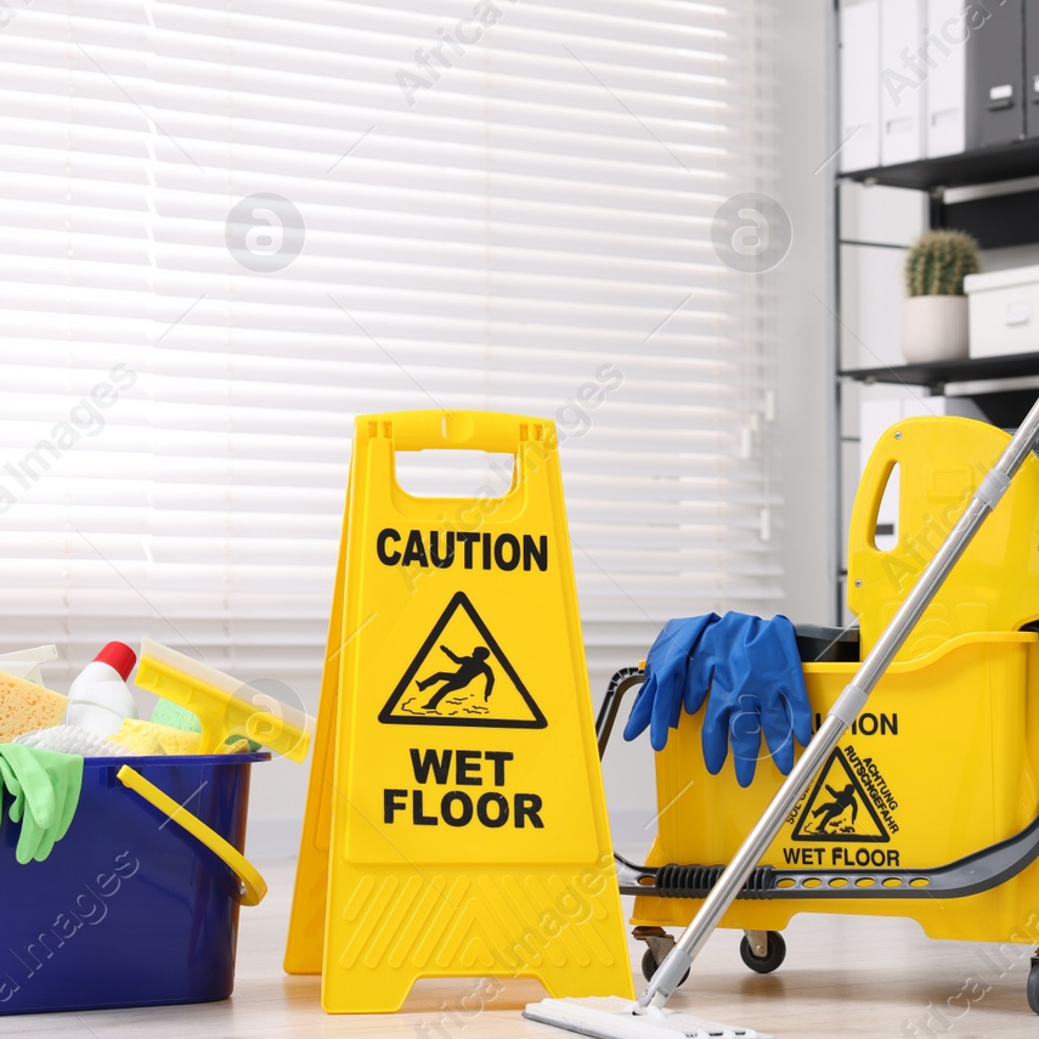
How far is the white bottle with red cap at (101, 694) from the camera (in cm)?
212.3
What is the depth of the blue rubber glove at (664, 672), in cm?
215.6
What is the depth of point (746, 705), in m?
2.084
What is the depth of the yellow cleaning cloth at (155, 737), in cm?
203.5
